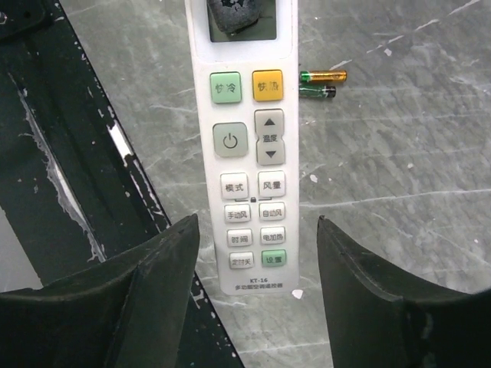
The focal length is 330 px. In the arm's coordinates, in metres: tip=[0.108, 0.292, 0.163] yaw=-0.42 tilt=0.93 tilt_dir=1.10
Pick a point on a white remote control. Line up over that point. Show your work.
White remote control: pixel (248, 153)
Going straight down, the gripper lands at: (256, 224)
Error right in the picture ~ -0.003 m
Error up in the picture ~ 0.027 m
Picture right, in the arm's axes = (cos(yaw), sin(yaw)) = (cos(-0.42), sin(-0.42)) = (0.913, -0.408)
Picture up, in the arm's axes = (-sin(yaw), cos(yaw)) = (0.408, 0.913)
Move = error right * picture right + error up * picture up = -0.003 * (0.913, -0.408) + 0.027 * (0.408, 0.913) = (0.008, 0.026) m
Target = tip + move = (0.108, 0.292) + (0.008, 0.026) = (0.116, 0.318) m
Distance to move = sqrt(0.008**2 + 0.026**2) = 0.027 m
Lined up before moving (within 0.02 m)? 0.027 >= 0.02, so no
